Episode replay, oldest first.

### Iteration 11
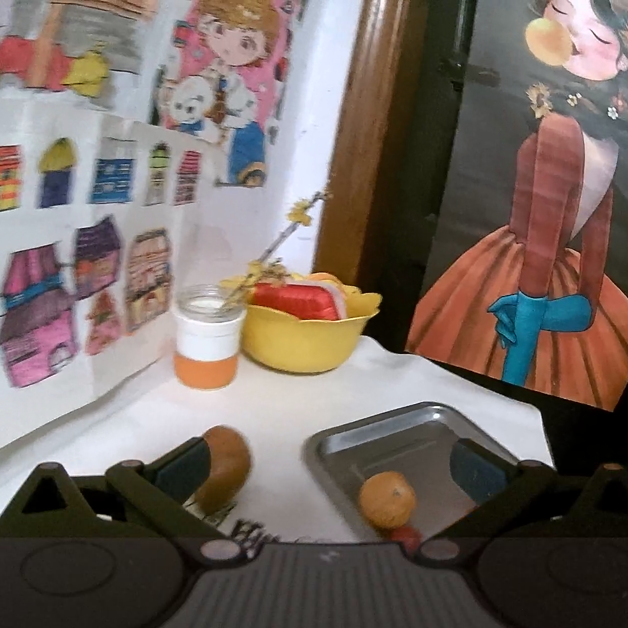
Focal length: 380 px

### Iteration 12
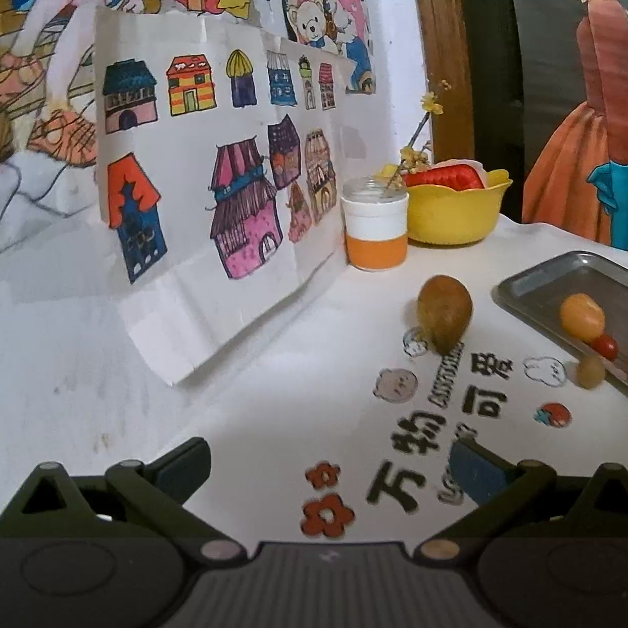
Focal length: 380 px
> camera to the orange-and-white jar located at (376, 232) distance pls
17.1 inches
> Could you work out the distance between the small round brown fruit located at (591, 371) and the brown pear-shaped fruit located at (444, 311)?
5.4 inches
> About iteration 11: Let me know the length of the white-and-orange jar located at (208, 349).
4.9 inches
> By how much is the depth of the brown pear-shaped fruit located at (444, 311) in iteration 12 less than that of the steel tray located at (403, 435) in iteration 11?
4.3 inches
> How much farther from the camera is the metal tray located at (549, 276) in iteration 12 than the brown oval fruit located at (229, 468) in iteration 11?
5.2 inches
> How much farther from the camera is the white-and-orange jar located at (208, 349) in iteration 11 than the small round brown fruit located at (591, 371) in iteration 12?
5.9 inches
